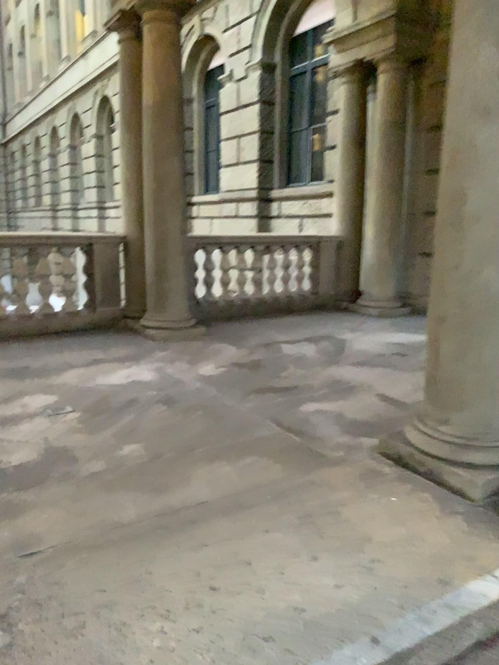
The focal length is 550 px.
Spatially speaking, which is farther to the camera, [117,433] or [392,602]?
[117,433]

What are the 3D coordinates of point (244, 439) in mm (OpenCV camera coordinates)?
(-22, 594, 2881)

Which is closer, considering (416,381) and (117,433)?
(117,433)

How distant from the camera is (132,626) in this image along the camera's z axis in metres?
1.55

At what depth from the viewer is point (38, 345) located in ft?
15.9

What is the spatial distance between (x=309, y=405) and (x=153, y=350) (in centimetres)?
182

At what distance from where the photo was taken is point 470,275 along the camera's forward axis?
2307mm

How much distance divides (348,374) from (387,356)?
668mm

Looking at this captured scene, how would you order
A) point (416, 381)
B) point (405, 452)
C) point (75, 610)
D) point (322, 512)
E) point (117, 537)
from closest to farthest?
point (75, 610) < point (117, 537) < point (322, 512) < point (405, 452) < point (416, 381)

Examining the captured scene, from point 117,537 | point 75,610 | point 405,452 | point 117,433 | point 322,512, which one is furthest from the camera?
point 117,433

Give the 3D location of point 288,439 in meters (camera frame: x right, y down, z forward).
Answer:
(0.21, 0.60, 2.89)

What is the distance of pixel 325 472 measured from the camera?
2510 mm

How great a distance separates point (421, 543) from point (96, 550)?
1.14 m

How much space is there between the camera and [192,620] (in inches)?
62.0

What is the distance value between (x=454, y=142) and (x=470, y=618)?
5.81 feet

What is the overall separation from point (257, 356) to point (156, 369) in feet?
2.85

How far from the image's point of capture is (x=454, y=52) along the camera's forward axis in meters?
2.27

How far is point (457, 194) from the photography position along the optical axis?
7.58 ft

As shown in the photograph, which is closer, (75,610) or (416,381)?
(75,610)

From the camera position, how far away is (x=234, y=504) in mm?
2221

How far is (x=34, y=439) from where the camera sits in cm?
283

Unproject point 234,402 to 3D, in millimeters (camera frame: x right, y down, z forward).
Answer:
(-91, 483, 3438)

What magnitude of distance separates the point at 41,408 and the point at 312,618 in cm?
222
